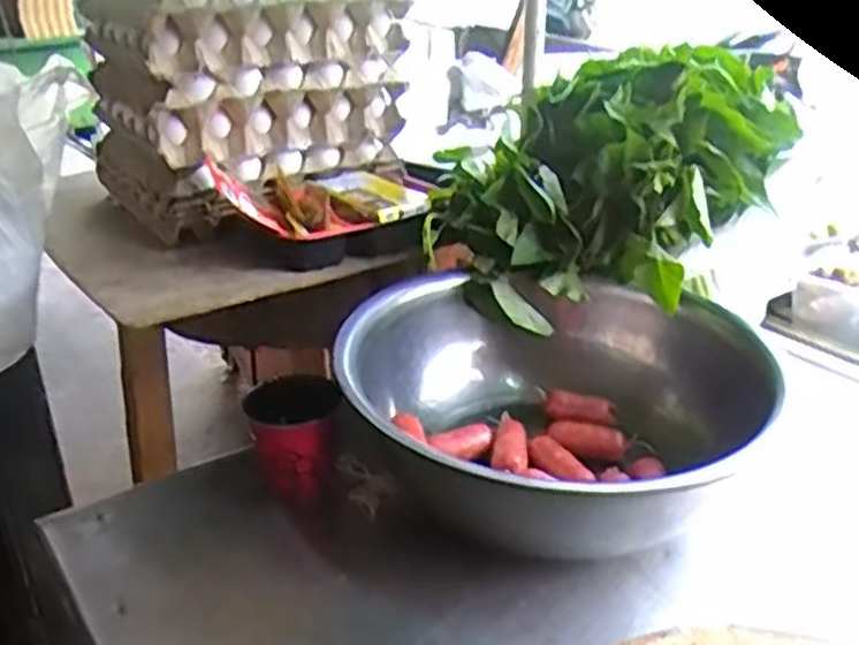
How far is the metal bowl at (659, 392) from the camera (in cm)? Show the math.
Edges: (335, 378), (787, 416)
Real span ≈ 39.8 cm
Span in pixels = √((787 - 335)² + (416 - 378)²) = 454 px
Focal length ≈ 860 px
Distance = focal length × real span / span in pixels = 860 × 39.8 / 454 = 75.4 cm
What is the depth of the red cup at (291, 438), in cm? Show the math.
Edges: (294, 374), (295, 501)
Real span ≈ 10.8 cm
Span in pixels = √((295 - 294)² + (501 - 374)²) = 127 px
Distance = focal length × real span / span in pixels = 860 × 10.8 / 127 = 73.1 cm
